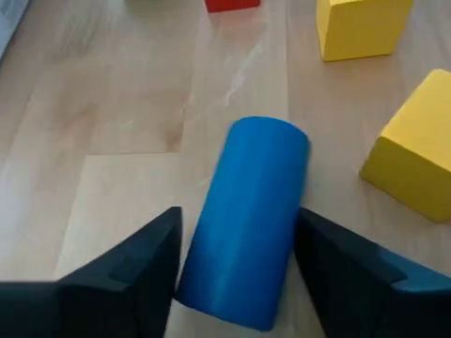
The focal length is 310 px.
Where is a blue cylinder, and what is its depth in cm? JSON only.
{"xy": [241, 245], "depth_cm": 8.4}
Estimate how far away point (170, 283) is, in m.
0.085
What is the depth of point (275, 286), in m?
0.086
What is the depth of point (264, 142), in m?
0.095
